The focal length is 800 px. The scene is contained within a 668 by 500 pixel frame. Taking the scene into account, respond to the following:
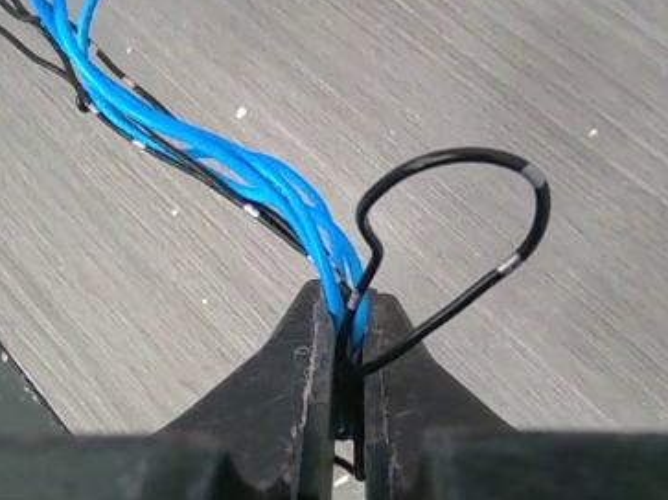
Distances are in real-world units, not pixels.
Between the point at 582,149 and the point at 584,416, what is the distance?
0.11 m

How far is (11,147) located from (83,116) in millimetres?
52

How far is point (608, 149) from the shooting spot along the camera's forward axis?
335mm

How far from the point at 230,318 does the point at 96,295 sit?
83 mm

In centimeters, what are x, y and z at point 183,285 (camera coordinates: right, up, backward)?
(-7.7, -1.8, -41.4)

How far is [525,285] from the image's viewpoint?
0.35 metres

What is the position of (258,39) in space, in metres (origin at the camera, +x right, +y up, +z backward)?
(-0.038, 0.108, -0.404)

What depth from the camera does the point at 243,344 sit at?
0.40 metres

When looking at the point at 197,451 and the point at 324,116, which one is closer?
the point at 197,451

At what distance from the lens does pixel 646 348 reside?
1.069 feet

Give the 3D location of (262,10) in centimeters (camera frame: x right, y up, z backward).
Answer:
(-3.7, 12.3, -40.4)

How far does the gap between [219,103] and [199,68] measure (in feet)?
0.08

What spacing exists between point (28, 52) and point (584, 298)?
0.34m

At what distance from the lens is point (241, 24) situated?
0.41 m

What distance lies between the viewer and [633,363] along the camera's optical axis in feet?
1.07

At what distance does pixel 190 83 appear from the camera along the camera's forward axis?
418 mm

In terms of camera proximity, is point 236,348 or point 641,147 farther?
point 236,348

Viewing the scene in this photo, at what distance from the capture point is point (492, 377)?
35.0 cm

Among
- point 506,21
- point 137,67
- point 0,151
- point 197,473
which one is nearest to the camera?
point 197,473

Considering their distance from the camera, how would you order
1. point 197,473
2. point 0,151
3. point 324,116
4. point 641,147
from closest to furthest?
point 197,473, point 641,147, point 324,116, point 0,151

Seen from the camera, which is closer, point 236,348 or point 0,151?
point 236,348

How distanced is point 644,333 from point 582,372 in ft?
0.10

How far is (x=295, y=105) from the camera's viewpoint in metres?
0.39
